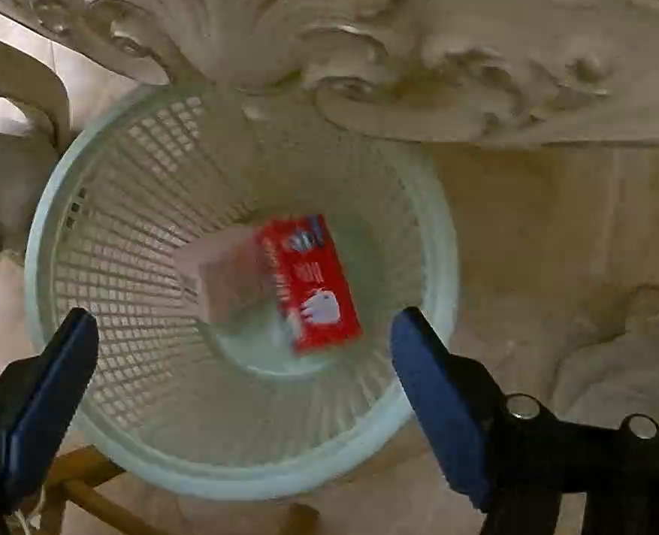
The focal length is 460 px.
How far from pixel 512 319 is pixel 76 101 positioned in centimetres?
59.8

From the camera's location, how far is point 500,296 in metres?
0.440

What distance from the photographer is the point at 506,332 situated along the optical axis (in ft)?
1.431

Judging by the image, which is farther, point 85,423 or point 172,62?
point 85,423

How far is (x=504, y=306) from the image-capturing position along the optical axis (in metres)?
0.439

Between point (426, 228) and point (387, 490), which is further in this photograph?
point (387, 490)

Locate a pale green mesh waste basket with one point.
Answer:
(120,418)

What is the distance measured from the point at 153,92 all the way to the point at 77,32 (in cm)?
8.4

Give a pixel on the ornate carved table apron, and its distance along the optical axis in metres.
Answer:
(315, 28), 0.126 metres

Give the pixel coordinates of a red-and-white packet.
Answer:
[315,290]

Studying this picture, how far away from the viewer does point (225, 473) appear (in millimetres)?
230

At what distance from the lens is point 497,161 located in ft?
1.468

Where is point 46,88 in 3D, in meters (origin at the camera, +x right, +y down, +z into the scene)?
(-0.309, -0.192, 0.409)

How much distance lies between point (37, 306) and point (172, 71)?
0.173 meters

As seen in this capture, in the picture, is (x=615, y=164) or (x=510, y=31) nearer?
(x=510, y=31)

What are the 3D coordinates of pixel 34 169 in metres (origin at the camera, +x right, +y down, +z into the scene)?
(-0.320, -0.099, 0.418)

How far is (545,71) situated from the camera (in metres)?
0.121

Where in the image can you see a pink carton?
[226, 276]

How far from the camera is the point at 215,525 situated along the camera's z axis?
44.1cm

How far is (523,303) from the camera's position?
43.8cm

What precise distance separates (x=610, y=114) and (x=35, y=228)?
0.312 meters
